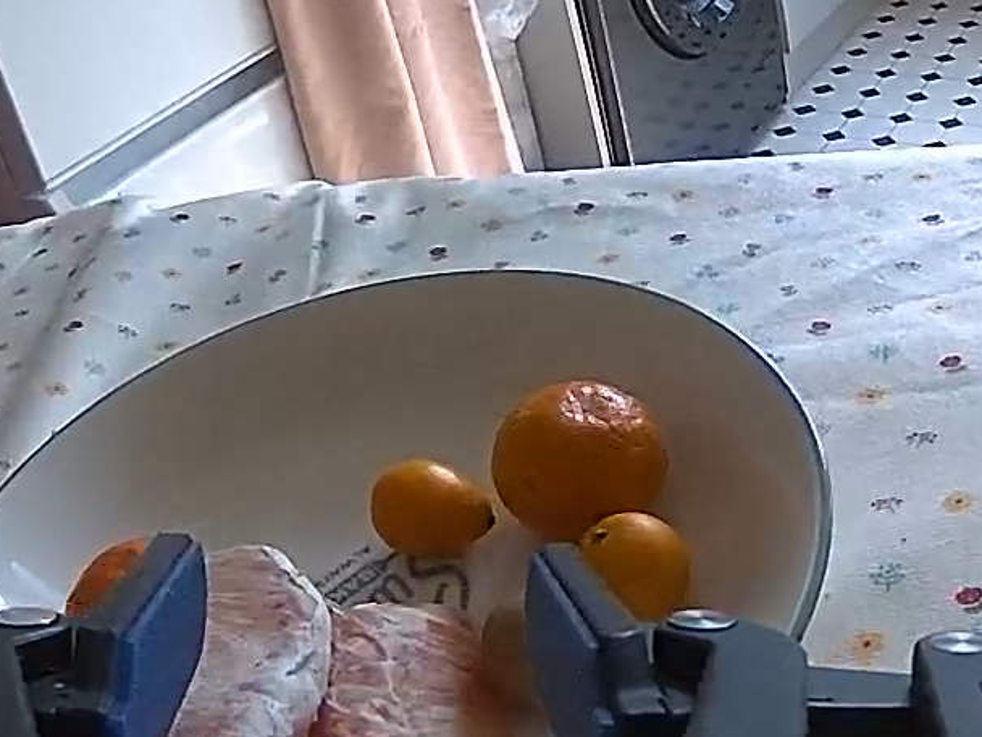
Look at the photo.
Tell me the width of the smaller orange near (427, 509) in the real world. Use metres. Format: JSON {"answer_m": 0.028}
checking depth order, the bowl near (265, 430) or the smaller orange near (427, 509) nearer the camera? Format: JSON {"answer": "smaller orange"}
